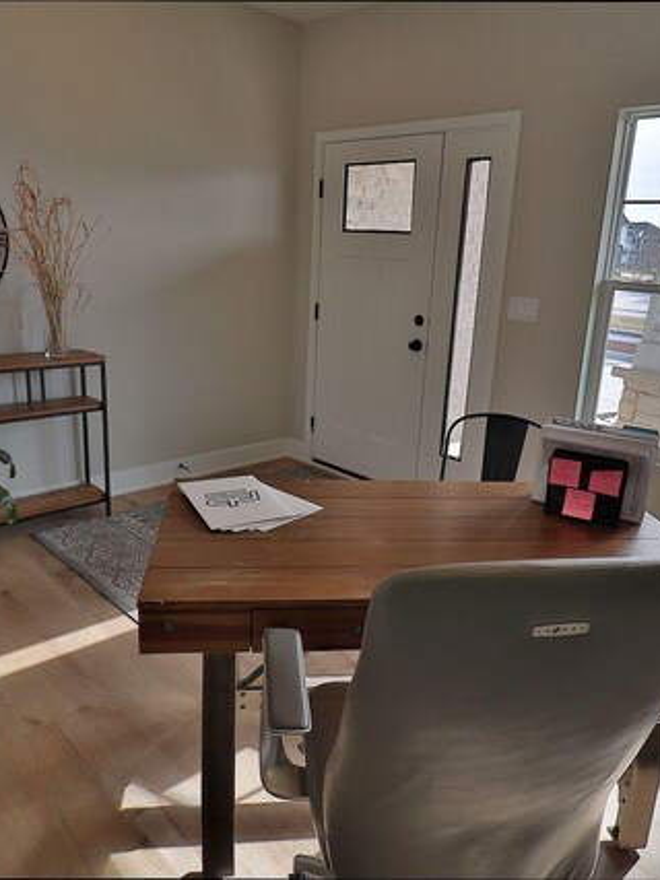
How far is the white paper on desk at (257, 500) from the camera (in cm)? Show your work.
Edge pixels: (195, 511), (320, 506)
Real span ≈ 28.1 cm
Span in pixels = √((320 − 195)² + (511 − 506)²) = 125 px
Focal length ≈ 670 px
Distance = focal length × real span / span in pixels = 670 × 28.1 / 125 = 150.6 cm
